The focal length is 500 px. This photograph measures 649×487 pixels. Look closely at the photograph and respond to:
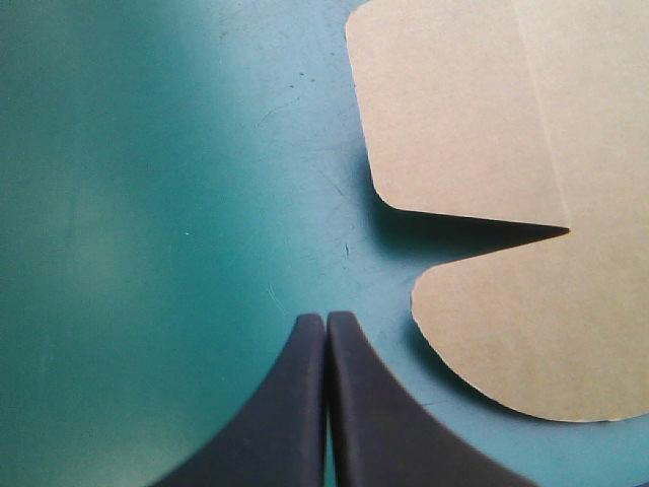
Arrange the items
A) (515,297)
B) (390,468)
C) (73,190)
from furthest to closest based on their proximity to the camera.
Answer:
(73,190), (515,297), (390,468)

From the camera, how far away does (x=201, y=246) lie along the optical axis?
0.324 meters

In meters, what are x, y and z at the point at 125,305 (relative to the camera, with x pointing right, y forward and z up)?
(-0.120, 0.311, -0.054)

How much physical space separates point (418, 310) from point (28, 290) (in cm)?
24.3

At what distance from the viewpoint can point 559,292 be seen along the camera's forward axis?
252 mm

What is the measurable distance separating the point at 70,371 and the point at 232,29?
0.276 metres

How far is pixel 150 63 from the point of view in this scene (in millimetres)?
398

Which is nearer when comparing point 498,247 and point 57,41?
point 498,247

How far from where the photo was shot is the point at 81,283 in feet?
1.050

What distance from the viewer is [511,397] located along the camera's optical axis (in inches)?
9.83

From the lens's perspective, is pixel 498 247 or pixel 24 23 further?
pixel 24 23

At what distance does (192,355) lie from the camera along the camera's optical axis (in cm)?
29.4

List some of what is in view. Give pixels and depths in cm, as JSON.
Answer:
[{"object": "teal-green cover", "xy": [153, 203], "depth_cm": 34.1}]

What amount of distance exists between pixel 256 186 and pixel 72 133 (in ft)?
0.489

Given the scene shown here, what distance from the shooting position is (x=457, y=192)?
264 millimetres

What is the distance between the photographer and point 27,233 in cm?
33.9

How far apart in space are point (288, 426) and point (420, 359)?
22.3cm

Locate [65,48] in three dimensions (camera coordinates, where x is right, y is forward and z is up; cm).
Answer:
(-20.8, 41.4, 13.9)
